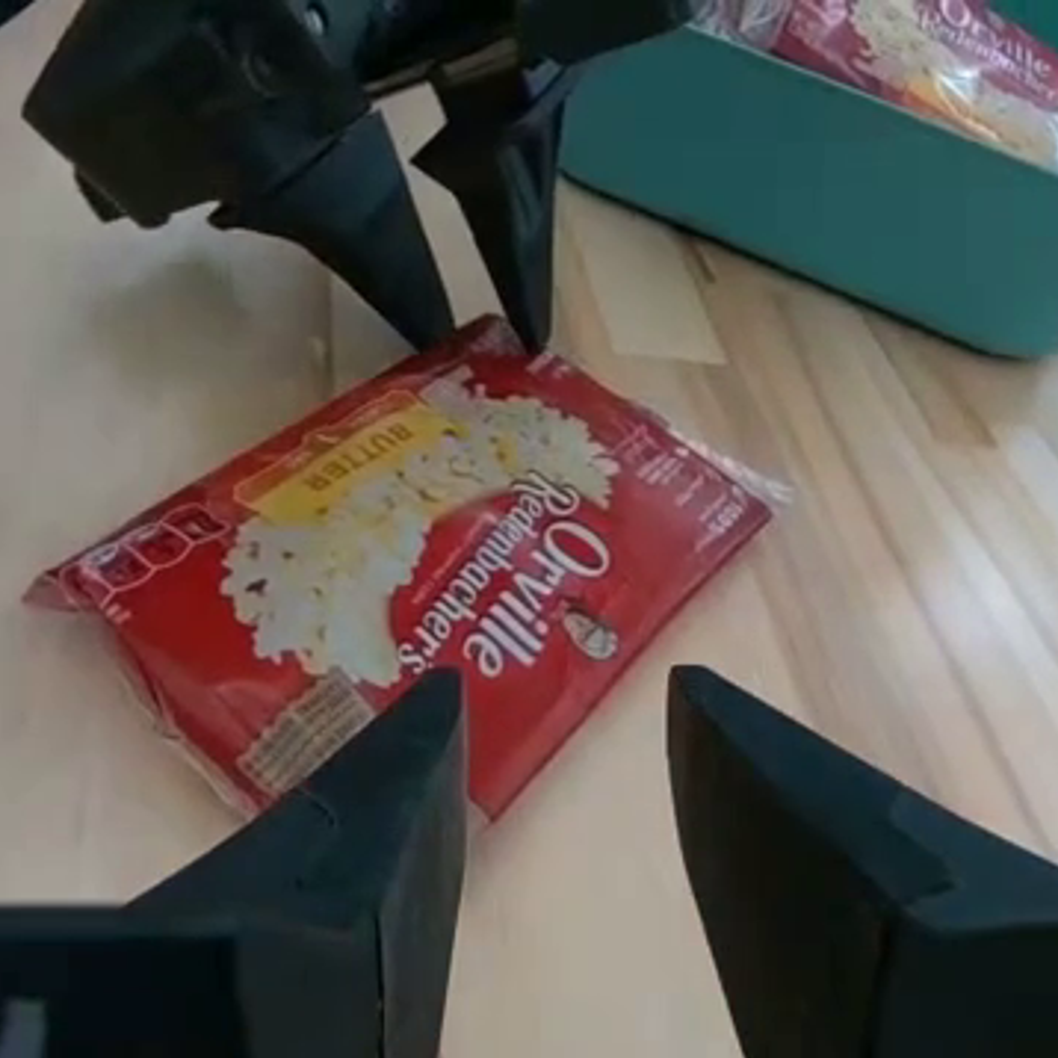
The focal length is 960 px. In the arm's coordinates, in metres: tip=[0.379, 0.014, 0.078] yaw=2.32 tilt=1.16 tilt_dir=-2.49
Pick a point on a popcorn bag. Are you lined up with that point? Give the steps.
Popcorn bag: at (477, 527)
Where the gripper would land, going straight down: (438, 983)
Offset right in the image ≈ 0.003 m
Offset up in the image ≈ 0.098 m
Image right, in the arm's axes = (cos(yaw), sin(yaw)) = (cos(2.32), sin(2.32)) = (-0.681, 0.732)
Image up, in the arm's axes = (-sin(yaw), cos(yaw)) = (-0.732, -0.681)
Move = offset right × image right + offset up × image up = 0.003 × (-0.681, 0.732) + 0.098 × (-0.732, -0.681) = (-0.074, -0.065) m
New position = tip + move = (0.379, 0.014) + (-0.074, -0.065) = (0.305, -0.051) m
Distance to move = √((-0.074)² + (-0.065)²) = 0.098 m
Lined up (within 0.02 m)? 0.098 ≥ 0.02, so no
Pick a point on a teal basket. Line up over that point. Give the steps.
Teal basket: at (988, 246)
Where the gripper would land, going straight down: (438, 983)
Offset right in the image ≈ 0.176 m
Offset up in the image ≈ 0.242 m
Image right, in the arm's axes = (cos(yaw), sin(yaw)) = (cos(2.32), sin(2.32)) = (-0.681, 0.732)
Image up, in the arm's axes = (-sin(yaw), cos(yaw)) = (-0.732, -0.681)
Move = offset right × image right + offset up × image up = 0.176 × (-0.681, 0.732) + 0.242 × (-0.732, -0.681) = (-0.297, -0.036) m
New position = tip + move = (0.379, 0.014) + (-0.297, -0.036) = (0.082, -0.022) m
Distance to move = √((-0.297)² + (-0.036)²) = 0.299 m
Lined up to begin with (within 0.02 m)? 0.299 ≥ 0.02, so no
